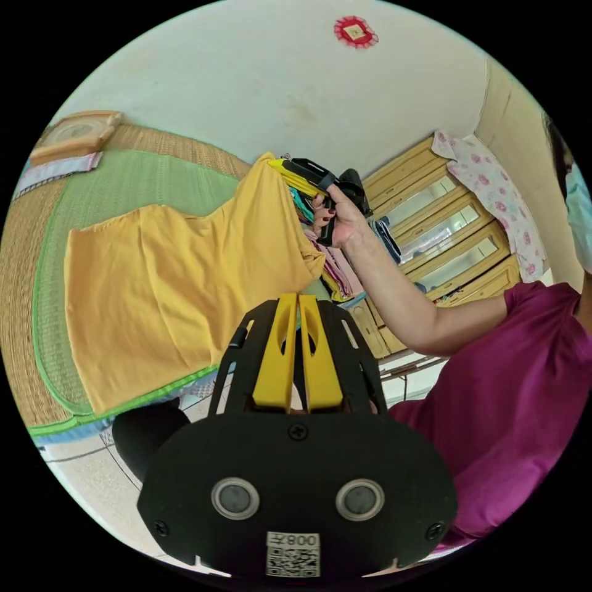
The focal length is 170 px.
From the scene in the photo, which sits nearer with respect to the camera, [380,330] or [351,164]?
[351,164]

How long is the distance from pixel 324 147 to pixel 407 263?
4.994 feet

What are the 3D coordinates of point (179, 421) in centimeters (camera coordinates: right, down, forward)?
(-25.2, 25.5, 26.1)

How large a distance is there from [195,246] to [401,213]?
2.150 m

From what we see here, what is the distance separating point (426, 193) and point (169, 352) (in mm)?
2477

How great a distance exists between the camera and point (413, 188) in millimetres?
1499

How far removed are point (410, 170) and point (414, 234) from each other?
31.42 inches

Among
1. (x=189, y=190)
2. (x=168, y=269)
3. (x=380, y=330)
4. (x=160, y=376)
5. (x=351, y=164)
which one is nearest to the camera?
(x=160, y=376)

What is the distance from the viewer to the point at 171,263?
322mm

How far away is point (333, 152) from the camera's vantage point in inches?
49.61

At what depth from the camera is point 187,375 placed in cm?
29.5

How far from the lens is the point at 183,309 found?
311mm

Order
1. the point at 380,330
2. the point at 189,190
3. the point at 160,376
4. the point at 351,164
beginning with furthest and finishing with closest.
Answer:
the point at 380,330 → the point at 351,164 → the point at 189,190 → the point at 160,376

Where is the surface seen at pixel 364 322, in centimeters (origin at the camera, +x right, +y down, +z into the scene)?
(88.3, 28.7, 220.5)

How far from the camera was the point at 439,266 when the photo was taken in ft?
5.160

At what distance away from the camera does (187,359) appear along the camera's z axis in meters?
0.294

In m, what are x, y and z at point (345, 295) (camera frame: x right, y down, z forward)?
(0.249, -0.029, 0.907)

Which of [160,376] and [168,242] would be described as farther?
[168,242]

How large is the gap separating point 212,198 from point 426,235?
6.915ft

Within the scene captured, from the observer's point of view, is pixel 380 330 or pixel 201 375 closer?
pixel 201 375

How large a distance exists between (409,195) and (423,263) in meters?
0.811

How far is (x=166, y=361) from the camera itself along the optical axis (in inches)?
10.14

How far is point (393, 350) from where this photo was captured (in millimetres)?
2037
